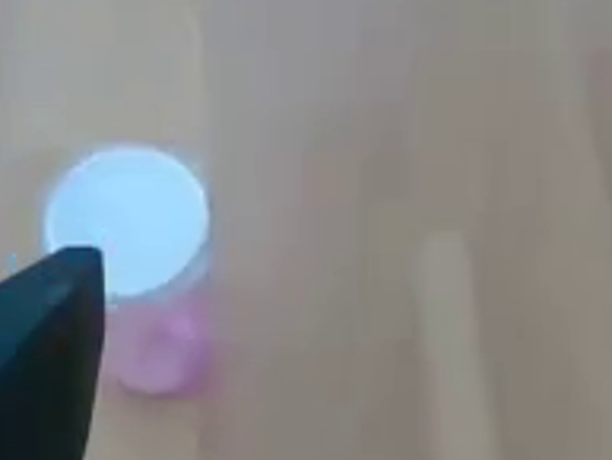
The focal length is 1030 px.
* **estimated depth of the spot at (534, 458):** 21.4 centimetres.
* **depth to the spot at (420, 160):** 24.4 centimetres.
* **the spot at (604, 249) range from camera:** 23.5 centimetres.
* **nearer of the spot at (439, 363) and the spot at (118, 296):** The spot at (118, 296).
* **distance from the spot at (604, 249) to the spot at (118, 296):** 12.2 centimetres.
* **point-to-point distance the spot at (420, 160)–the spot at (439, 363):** 4.9 centimetres.
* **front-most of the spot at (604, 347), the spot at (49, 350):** The spot at (49, 350).
